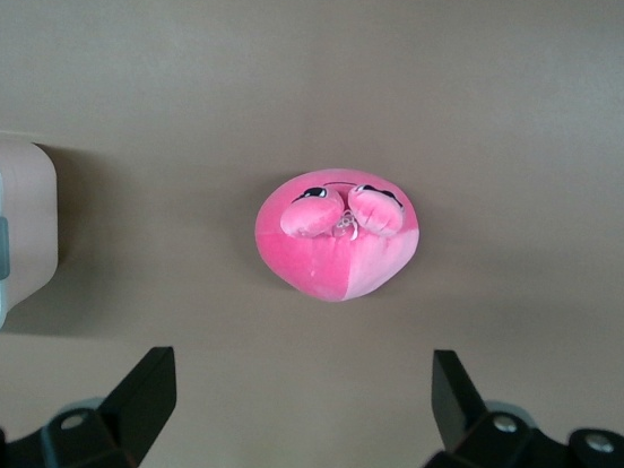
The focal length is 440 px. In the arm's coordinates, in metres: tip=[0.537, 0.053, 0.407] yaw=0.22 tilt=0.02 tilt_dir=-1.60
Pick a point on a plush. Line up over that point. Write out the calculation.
Plush: pixel (338, 231)
Going straight down, the gripper lands at: (323, 234)
Error right in the image: about 0.014 m
Error up in the image: about -0.002 m
Image right, in the arm's axes = (cos(yaw), sin(yaw)) = (cos(0.22), sin(0.22)) = (0.976, 0.218)
Image up, in the arm's axes = (-sin(yaw), cos(yaw)) = (-0.218, 0.976)
Move = error right * image right + error up * image up = 0.014 * (0.976, 0.218) + (-0.002) * (-0.218, 0.976) = (0.014, 0.001) m
Goal = tip + move = (0.537, 0.053) + (0.014, 0.001) = (0.551, 0.054) m
Length of the move = sqrt(0.014^2 + 0.001^2) = 0.014 m
Lined up to begin with (within 0.02 m)? 0.014 < 0.02, so yes
